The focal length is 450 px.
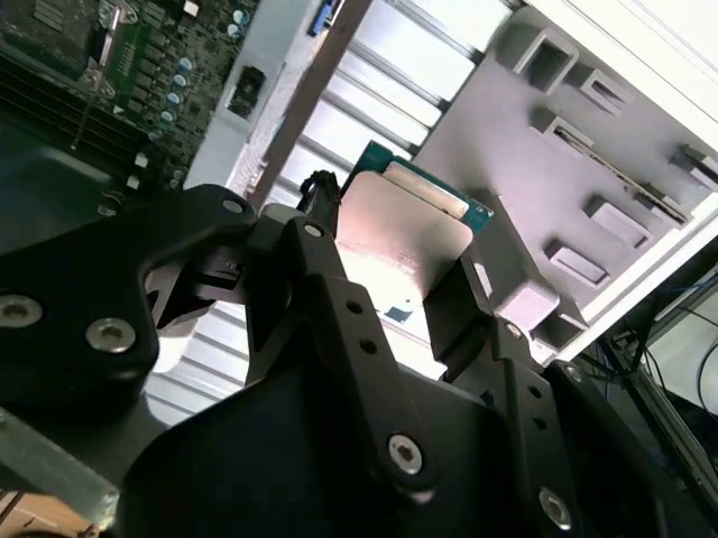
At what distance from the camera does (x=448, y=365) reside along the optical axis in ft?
0.433

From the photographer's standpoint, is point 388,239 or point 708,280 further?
point 708,280

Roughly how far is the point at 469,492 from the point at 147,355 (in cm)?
5.4

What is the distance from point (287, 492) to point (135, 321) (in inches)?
1.37

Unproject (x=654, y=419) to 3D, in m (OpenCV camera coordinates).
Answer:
(0.681, 0.354, 1.007)

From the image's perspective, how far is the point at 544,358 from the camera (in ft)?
1.469

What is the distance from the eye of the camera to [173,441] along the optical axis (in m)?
0.060

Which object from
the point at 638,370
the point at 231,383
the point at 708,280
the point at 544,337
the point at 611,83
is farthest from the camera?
the point at 638,370

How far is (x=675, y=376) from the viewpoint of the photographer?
1414mm

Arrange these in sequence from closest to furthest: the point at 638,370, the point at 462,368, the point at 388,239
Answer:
1. the point at 462,368
2. the point at 388,239
3. the point at 638,370

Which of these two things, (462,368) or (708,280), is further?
(708,280)

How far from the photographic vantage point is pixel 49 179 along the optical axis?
31.6 cm

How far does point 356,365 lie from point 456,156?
0.301 m

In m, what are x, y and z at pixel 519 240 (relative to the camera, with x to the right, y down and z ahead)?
(0.106, -0.016, 0.291)

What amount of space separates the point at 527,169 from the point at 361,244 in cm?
25.3

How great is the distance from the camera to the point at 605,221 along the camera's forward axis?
356 mm

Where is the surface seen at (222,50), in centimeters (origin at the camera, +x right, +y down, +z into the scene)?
(-9.2, -14.6, 30.1)

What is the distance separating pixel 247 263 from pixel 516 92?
0.285 metres

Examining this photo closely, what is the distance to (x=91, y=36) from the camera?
0.297m

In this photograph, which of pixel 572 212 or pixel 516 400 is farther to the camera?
pixel 572 212

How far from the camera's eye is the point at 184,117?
1.066 ft

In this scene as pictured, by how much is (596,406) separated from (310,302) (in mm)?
72

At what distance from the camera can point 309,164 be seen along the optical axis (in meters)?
0.360
